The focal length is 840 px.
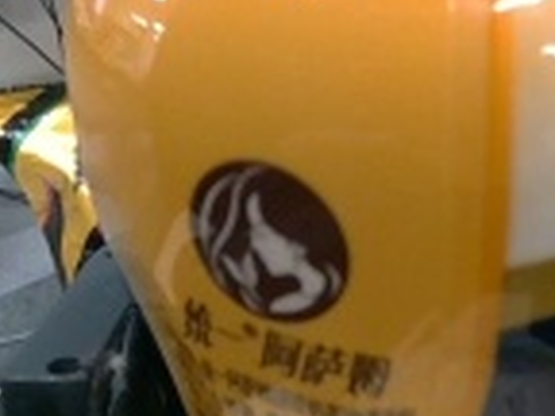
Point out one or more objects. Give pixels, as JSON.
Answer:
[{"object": "bottle", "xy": [449, 229]}]

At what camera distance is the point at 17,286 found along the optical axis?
1682 mm

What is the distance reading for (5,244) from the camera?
182.5cm

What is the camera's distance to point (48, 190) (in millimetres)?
297

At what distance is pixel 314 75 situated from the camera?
4.8 cm

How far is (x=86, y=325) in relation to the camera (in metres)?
0.079

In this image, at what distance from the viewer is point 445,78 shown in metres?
0.047

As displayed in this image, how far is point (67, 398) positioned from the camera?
7.0 centimetres

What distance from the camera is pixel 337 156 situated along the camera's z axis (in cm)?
4.9

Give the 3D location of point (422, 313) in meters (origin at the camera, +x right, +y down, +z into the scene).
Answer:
(0.009, 0.007, 0.052)

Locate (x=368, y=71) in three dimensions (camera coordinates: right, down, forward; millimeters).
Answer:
(5, -8, 47)

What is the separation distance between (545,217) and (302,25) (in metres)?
0.018
